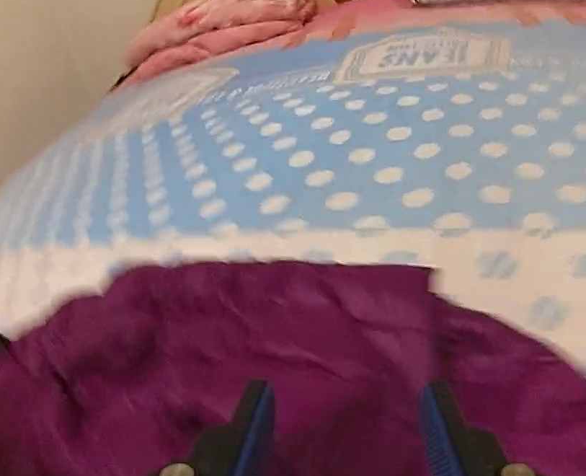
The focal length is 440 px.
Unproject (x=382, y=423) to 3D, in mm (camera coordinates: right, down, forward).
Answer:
(40, 84, 185)

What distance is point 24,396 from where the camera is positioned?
0.273 m

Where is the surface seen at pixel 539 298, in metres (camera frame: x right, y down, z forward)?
(0.161, 0.037, 0.256)

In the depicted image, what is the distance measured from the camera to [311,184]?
0.450 m

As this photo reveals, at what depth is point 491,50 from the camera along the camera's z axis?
2.180 ft

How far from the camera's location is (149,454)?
0.712 feet

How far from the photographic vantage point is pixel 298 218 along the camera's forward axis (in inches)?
16.03

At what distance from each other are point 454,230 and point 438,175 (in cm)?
8.7

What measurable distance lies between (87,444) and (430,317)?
223 mm

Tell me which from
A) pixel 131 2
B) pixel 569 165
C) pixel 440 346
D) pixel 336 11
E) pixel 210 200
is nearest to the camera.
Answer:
pixel 440 346

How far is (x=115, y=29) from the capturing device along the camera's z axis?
5.913 feet

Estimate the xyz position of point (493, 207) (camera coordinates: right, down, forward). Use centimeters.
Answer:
(16.6, -2.8, 34.2)

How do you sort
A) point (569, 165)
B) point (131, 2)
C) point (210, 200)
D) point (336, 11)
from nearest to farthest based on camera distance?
point (569, 165) < point (210, 200) < point (336, 11) < point (131, 2)

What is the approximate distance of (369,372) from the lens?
20.3 centimetres

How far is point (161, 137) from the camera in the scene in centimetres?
73.3

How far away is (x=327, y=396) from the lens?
196mm

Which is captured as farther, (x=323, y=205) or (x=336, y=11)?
(x=336, y=11)

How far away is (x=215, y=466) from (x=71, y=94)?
241.4cm

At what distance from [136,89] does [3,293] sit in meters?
0.874

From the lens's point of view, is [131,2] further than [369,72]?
Yes

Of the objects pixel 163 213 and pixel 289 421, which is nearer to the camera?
pixel 289 421

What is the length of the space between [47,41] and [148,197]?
1.953m

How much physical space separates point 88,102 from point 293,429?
7.778ft
